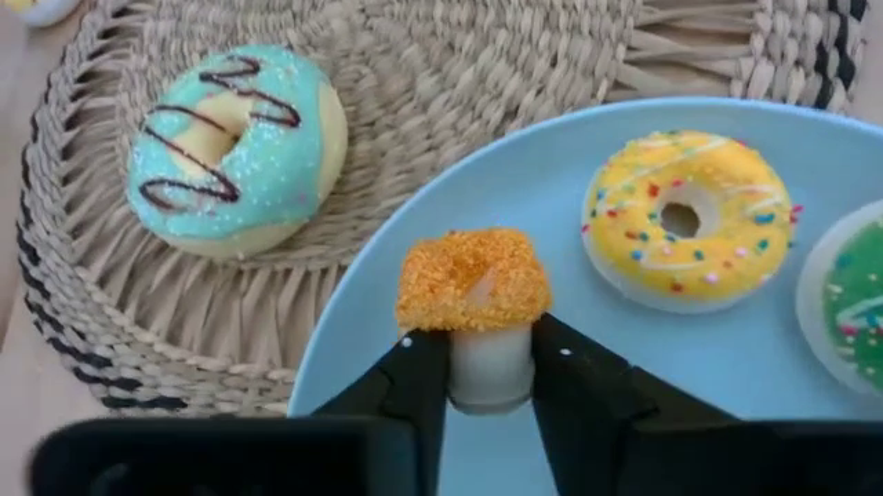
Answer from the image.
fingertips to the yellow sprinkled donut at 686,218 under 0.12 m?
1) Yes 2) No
1) Yes
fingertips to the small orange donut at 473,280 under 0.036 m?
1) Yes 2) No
1) Yes
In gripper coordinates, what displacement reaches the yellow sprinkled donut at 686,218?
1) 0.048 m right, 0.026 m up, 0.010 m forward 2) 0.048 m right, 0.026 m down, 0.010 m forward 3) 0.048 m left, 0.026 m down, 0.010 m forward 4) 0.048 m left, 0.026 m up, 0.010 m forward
1) 0.048 m right, 0.026 m up, 0.010 m forward
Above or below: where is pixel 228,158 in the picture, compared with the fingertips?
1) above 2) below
1) above
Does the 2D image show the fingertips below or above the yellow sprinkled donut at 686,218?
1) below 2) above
1) below
